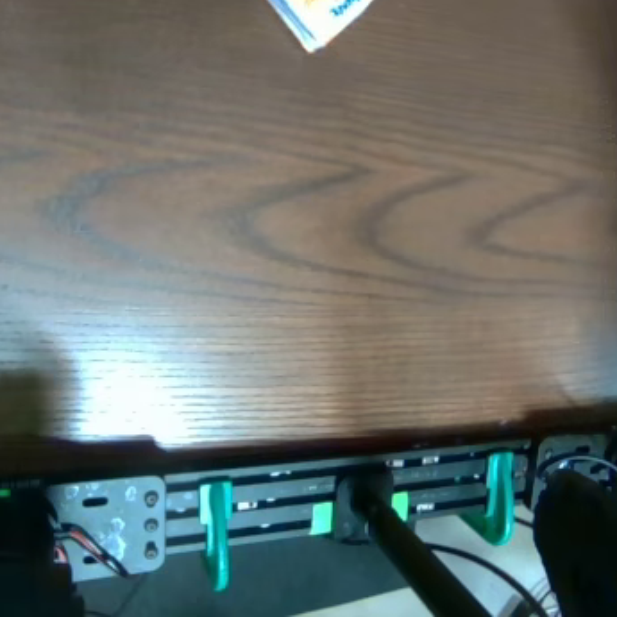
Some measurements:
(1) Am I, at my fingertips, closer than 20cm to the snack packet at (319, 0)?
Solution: No
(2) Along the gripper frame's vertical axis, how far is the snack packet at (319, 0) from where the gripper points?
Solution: Up 7.9cm
